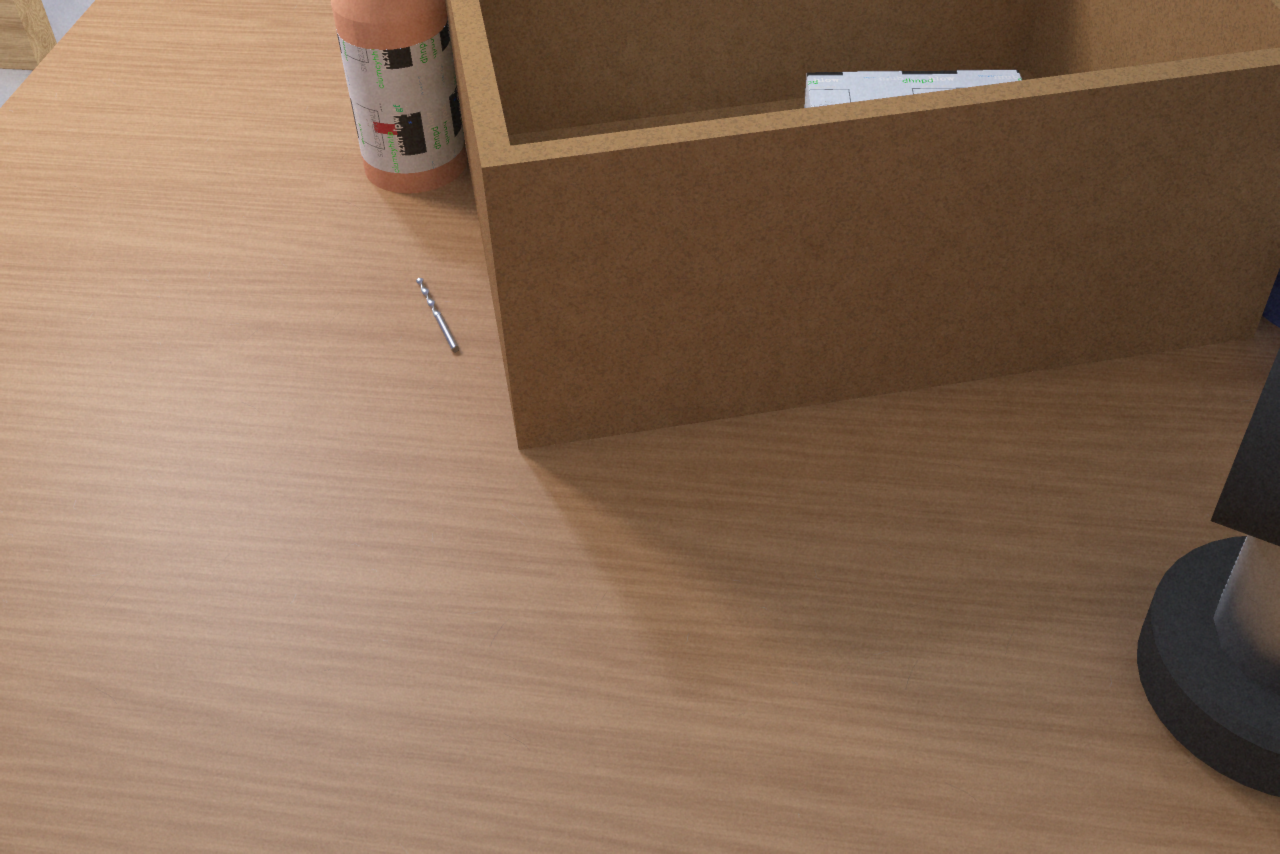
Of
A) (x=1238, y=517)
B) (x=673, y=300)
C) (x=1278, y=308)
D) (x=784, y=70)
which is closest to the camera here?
(x=1238, y=517)

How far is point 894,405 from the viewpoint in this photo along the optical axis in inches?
28.03

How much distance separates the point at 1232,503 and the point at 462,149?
0.543m

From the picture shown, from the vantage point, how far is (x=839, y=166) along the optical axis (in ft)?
2.002

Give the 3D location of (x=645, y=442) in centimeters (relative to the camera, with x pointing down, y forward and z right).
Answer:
(0.8, 69.8, 0.3)

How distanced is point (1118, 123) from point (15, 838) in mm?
562

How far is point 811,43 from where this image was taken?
89.3 cm

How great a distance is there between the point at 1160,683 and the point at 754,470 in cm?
21.4

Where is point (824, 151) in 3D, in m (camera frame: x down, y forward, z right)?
(-0.121, 0.603, 0.081)

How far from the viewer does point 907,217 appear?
0.638m

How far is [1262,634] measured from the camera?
528 mm

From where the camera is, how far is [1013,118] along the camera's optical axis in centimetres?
61.0

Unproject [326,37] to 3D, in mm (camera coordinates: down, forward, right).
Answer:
(-286, 1005, -230)

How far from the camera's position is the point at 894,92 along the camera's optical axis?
0.806 m

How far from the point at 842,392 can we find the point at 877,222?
107 mm

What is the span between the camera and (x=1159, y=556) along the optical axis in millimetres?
635

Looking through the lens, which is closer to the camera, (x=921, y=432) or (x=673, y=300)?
(x=673, y=300)

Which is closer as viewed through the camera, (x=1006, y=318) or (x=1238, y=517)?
(x=1238, y=517)

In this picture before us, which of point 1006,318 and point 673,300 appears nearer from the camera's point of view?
point 673,300

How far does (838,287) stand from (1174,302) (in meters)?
0.188

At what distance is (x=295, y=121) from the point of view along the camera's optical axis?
92.5cm

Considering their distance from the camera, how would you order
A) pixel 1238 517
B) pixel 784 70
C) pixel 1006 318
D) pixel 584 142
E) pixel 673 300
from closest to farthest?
pixel 1238 517
pixel 584 142
pixel 673 300
pixel 1006 318
pixel 784 70

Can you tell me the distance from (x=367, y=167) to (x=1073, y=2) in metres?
0.455
